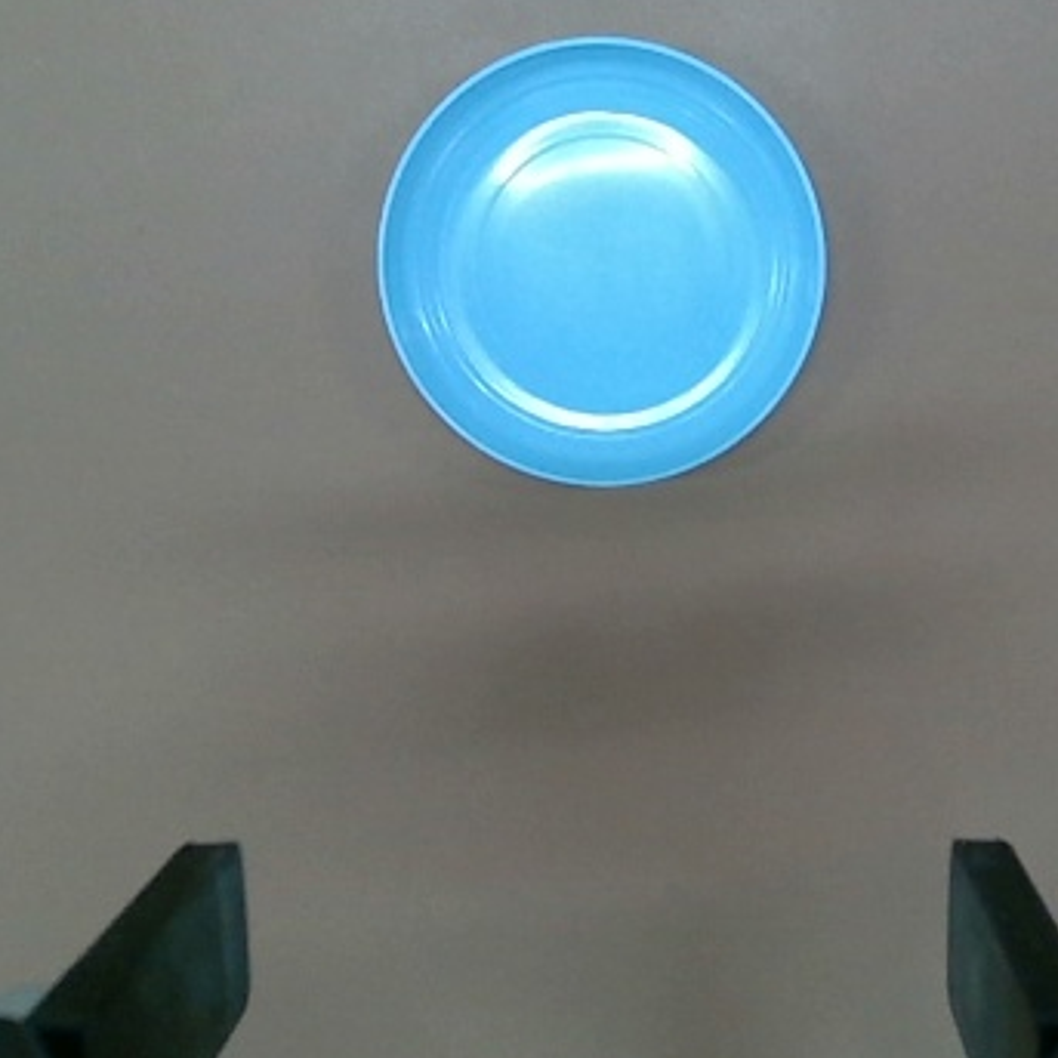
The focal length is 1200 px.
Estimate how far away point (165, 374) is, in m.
0.552
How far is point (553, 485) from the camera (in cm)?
56.7
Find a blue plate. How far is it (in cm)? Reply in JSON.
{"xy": [599, 232], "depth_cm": 54.0}
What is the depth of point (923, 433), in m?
0.568
